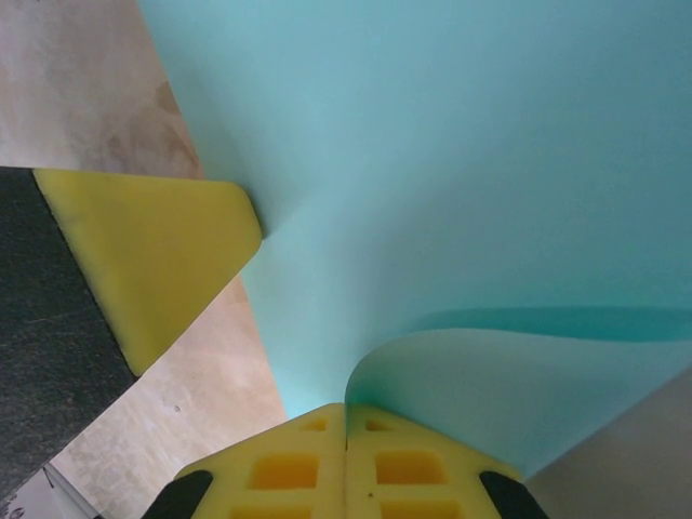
how far away is the paper @ (454, 162) from the camera in this shot
Measure in metres.
Answer:
0.062 m.
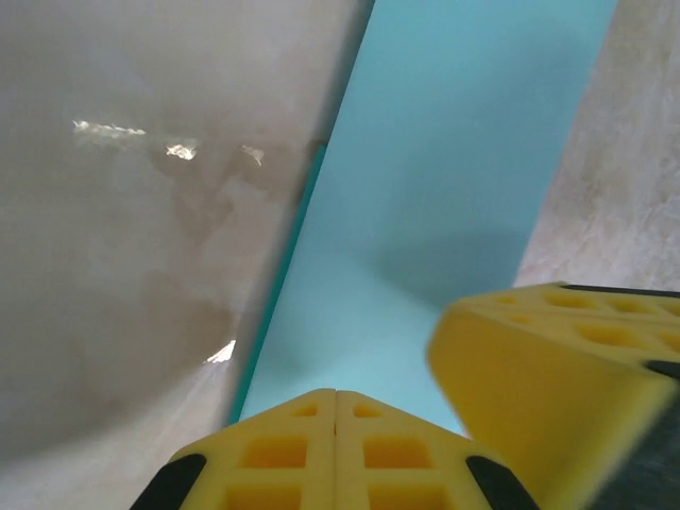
how far away is the spot at (179, 97) from the camera in this shot
Measure in metres.
Answer:
0.079 m.
